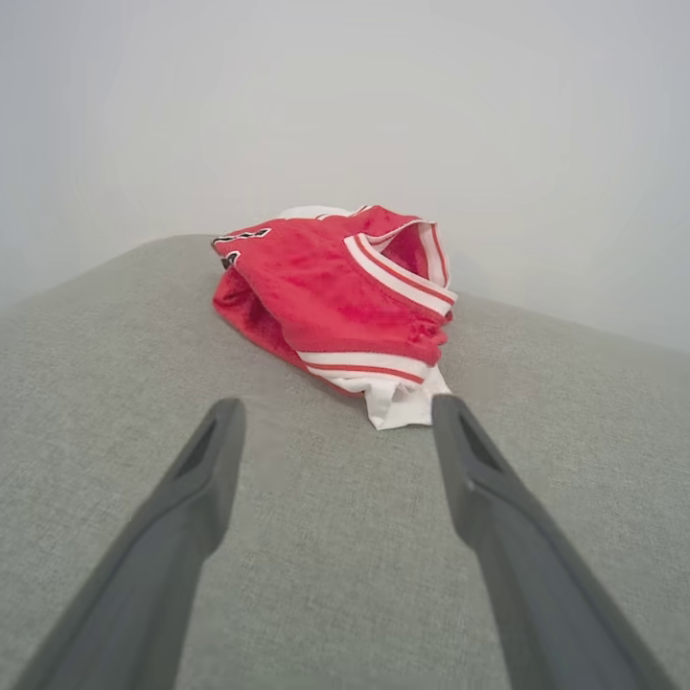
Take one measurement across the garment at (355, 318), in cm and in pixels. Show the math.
Physical span ≈ 16.9 cm
Opposite edges: (223, 318), (451, 318)
Span in the image = 451 − 223 = 228 px
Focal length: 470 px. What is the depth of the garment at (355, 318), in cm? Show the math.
Depth = focal length × physical span / span in the image = 470 × 16.9 / 228 = 34.8 cm
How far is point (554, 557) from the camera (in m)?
0.07
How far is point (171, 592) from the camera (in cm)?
6.6
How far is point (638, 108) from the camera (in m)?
0.55
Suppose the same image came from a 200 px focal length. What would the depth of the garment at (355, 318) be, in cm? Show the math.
Depth = focal length × physical span / span in the image = 200 × 16.9 / 228 = 14.8 cm
